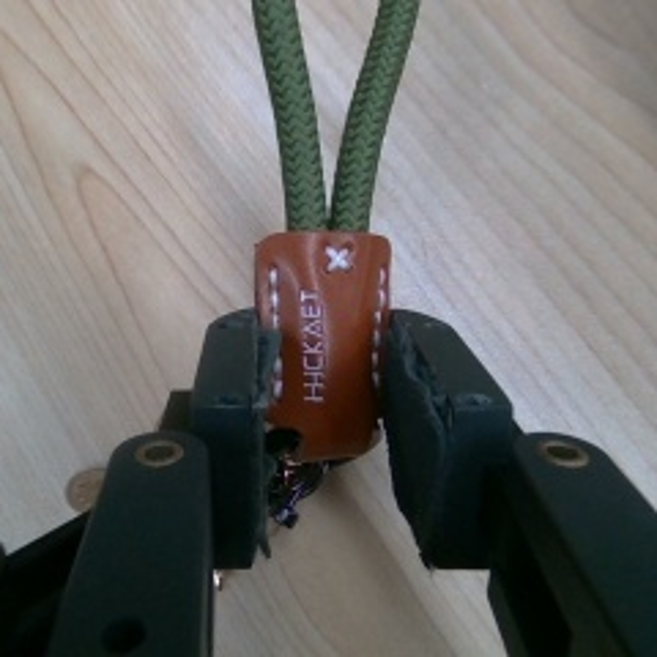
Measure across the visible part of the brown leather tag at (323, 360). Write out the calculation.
Physical size ≈ 3.5 cm
Opposite edges: (323, 234), (323, 458)
Apparent size = 458 - 234 = 224 px
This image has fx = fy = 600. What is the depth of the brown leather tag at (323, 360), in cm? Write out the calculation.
Distance = focal length * physical size / apparent size = 600 * 3.5 / 224 = 9.4 cm
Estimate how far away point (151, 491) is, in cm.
6.4
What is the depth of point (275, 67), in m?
0.090
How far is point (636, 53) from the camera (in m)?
0.148
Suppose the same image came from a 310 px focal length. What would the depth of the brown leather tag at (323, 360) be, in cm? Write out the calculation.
Distance = focal length * physical size / apparent size = 310 * 3.5 / 224 = 4.8 cm
